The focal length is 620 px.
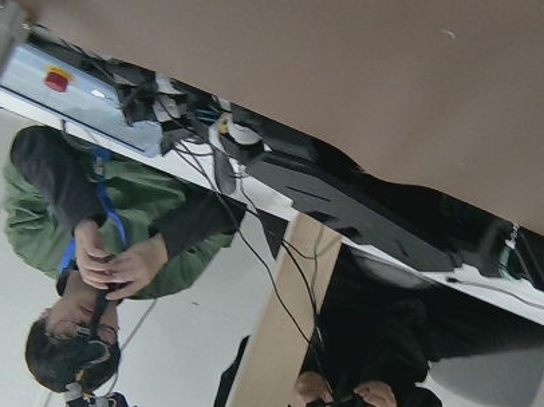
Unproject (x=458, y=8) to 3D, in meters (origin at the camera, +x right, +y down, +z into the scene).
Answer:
(0.101, -0.105, 0.335)

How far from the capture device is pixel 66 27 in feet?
1.78

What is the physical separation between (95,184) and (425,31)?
1100mm

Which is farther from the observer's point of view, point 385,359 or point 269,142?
point 385,359

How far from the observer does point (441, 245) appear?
0.61m

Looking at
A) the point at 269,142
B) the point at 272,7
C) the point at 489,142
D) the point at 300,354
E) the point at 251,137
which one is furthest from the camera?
the point at 300,354

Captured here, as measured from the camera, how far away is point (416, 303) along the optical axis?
1426 millimetres

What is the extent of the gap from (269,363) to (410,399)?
55.5cm

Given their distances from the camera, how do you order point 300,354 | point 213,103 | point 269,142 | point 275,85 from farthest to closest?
point 300,354
point 213,103
point 269,142
point 275,85

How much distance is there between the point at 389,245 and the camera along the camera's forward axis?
0.68 meters

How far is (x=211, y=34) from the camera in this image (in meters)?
0.46

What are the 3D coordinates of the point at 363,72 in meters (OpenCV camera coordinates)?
(0.063, -0.089, 0.429)

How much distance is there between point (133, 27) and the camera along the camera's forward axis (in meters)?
0.50

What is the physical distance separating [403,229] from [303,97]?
0.19m

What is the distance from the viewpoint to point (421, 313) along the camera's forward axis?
4.663 feet

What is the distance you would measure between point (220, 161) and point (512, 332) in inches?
33.12

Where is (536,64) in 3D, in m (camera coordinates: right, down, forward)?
(0.152, -0.080, 0.353)

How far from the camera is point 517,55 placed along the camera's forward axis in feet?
1.16

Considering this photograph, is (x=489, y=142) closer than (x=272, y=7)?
No

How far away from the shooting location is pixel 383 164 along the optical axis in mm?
547

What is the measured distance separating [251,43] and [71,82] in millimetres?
511

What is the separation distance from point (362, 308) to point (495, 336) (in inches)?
12.34

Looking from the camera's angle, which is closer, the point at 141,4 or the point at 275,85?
the point at 141,4
